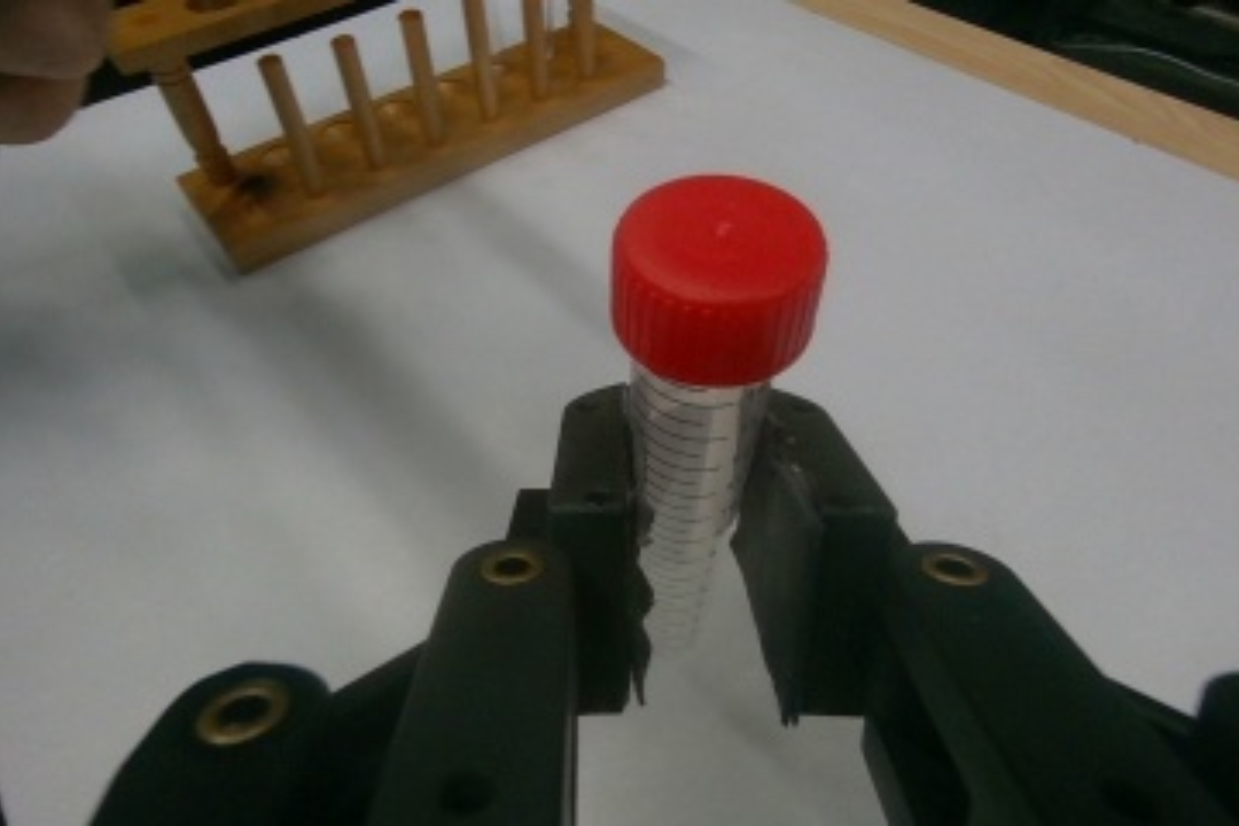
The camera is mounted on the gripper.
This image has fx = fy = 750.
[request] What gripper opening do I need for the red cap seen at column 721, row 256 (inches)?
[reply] 0.7
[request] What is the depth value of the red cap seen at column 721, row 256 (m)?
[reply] 0.065
